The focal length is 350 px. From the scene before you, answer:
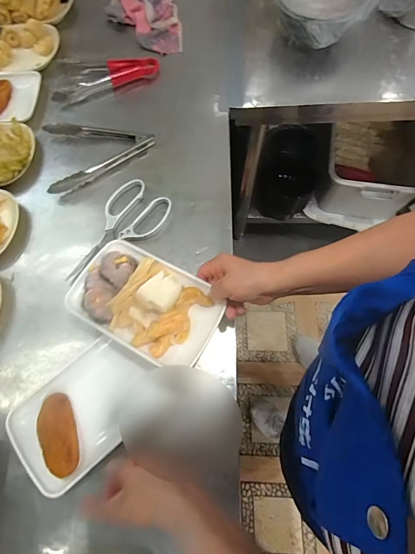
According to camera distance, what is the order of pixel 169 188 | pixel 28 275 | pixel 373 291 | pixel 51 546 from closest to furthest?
pixel 373 291, pixel 51 546, pixel 28 275, pixel 169 188

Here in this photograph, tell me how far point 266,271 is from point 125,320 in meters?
0.203

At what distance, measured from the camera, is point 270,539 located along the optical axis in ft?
3.603

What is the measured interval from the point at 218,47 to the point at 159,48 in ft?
0.433

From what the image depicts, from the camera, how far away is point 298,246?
4.690 feet

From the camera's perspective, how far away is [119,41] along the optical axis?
0.743 metres

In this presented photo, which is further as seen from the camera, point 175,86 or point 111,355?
point 175,86

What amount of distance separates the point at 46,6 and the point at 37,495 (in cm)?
96.0

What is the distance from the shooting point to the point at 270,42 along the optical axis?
0.733 meters

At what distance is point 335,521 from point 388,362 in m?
0.112

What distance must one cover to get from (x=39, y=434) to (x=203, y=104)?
694 millimetres

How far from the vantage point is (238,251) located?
1.363 m

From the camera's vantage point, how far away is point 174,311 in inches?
18.58

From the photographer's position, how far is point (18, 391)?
492 millimetres

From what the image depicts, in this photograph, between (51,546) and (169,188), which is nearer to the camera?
(51,546)

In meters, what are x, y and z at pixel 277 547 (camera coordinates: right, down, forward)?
(0.206, 0.803, 1.096)

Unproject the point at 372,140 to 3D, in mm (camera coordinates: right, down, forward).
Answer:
(573, -478, 1219)

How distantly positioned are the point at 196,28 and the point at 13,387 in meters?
0.807

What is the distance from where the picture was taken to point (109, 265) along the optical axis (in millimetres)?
512

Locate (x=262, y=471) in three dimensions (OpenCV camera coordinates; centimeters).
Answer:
(17.3, 62.2, 116.7)

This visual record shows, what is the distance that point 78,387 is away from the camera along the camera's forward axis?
0.503m

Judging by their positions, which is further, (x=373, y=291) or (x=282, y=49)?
(x=282, y=49)

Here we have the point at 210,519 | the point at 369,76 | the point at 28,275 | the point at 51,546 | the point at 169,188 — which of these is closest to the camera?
the point at 210,519
